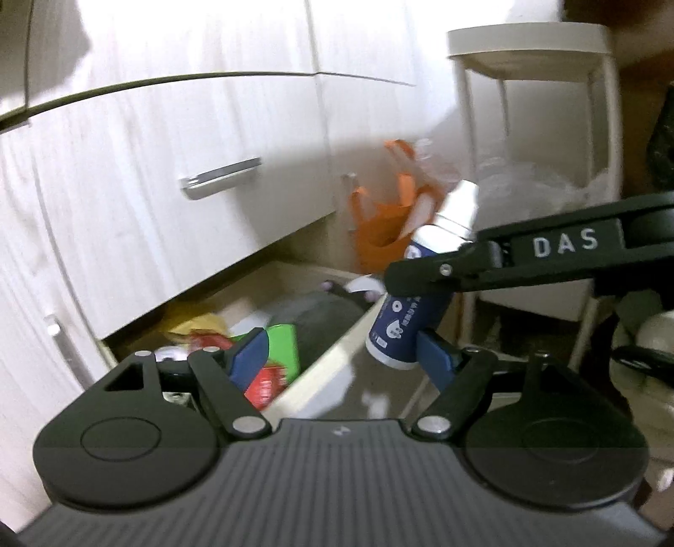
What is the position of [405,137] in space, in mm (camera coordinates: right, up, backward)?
(137, 287, -655)

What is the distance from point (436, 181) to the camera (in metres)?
0.498

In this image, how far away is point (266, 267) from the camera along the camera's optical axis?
54.2 cm

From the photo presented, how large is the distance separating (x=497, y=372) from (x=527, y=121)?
0.706 m

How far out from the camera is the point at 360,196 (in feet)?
1.567

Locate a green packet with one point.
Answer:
(284, 345)

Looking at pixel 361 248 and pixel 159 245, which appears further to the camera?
pixel 361 248

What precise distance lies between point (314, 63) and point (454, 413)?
0.447 m

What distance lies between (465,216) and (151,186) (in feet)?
0.816

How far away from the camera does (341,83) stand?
1.432 ft

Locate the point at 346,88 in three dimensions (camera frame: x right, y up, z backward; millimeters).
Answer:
(6, 283, -449)

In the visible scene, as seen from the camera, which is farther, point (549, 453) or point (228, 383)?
point (228, 383)

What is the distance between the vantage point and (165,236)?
0.846 ft

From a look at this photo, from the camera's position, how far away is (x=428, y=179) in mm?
518

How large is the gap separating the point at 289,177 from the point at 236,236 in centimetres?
10.6

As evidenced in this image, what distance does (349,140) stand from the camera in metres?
0.479

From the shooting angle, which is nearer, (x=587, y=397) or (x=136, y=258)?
(x=587, y=397)

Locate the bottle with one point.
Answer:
(407,320)

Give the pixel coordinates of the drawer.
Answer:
[295,396]

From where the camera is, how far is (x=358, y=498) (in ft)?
0.137

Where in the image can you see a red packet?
(268, 385)
